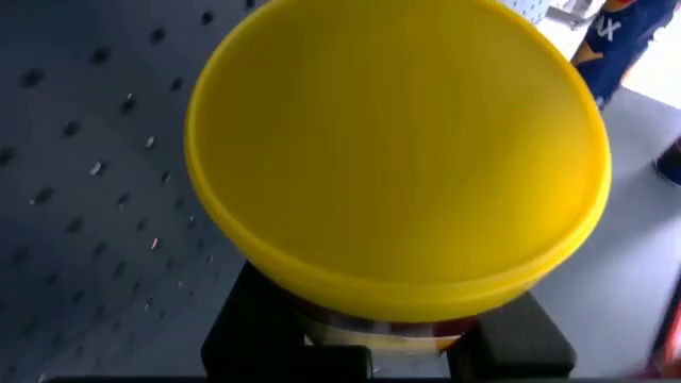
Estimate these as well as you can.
[request] In this picture, how far from the camera is pixel (621, 365)?
1: 269 millimetres
2: 607 millimetres
3: 404 millimetres
4: 179 millimetres
[reply] 1: 269 millimetres
[request] Estimate the camera's range to pixel (120, 317).
1: 535 millimetres
2: 265 millimetres
[reply] 2: 265 millimetres
[request] Pixel (36, 138) is how far from pixel (135, 212)?
1: 73 millimetres
2: 47 millimetres
3: 20 millimetres
4: 31 millimetres
[reply] 1: 73 millimetres
[request] Of pixel (115, 336) and pixel (36, 138), which sits deeper in the scene?
1: pixel (36, 138)
2: pixel (115, 336)
[reply] 2: pixel (115, 336)
[request] What is the depth value of pixel (85, 343)?
1: 170 millimetres
2: 254 millimetres
[reply] 2: 254 millimetres
[request] Checking: how far is pixel (54, 56) from my camera right now?
1: 636 millimetres
2: 329 millimetres
3: 88 millimetres
4: 170 millimetres
[reply] 4: 170 millimetres
[request] How far does the camera sit from pixel (135, 212)?
1: 52 millimetres
2: 240 millimetres
3: 111 millimetres
[reply] 2: 240 millimetres
